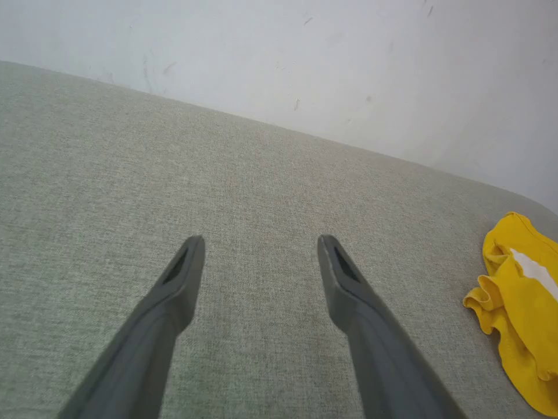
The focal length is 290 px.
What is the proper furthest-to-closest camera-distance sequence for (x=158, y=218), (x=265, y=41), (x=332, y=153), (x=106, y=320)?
(x=265, y=41), (x=332, y=153), (x=158, y=218), (x=106, y=320)

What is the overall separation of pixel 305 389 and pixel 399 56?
52.3 cm

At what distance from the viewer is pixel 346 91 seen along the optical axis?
520mm

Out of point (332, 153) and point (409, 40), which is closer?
point (332, 153)

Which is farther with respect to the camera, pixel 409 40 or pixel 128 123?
pixel 409 40

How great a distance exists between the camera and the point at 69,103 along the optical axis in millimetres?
271

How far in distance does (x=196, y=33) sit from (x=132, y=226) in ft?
1.27

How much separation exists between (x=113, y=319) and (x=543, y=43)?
0.73 metres

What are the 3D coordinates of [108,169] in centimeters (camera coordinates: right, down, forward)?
(-12.7, -3.0, 21.1)

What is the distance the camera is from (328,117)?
552 mm

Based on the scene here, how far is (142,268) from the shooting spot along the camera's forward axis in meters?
0.16

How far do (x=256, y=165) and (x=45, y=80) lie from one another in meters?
0.26

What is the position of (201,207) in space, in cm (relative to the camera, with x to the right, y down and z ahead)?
(-5.7, -0.1, 21.0)

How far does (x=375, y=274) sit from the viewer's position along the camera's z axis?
8.50 inches

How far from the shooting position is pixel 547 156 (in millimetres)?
651

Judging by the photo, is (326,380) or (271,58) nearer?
(326,380)

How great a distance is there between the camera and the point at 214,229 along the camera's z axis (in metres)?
0.20

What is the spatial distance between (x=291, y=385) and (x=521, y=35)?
0.65m

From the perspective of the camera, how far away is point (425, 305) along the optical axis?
0.690ft

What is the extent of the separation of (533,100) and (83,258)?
0.77 m

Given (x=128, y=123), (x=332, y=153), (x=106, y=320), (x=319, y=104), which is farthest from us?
(x=319, y=104)

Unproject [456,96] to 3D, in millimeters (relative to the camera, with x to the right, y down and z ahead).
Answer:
(335, -213, 542)

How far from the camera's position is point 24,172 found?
0.18m
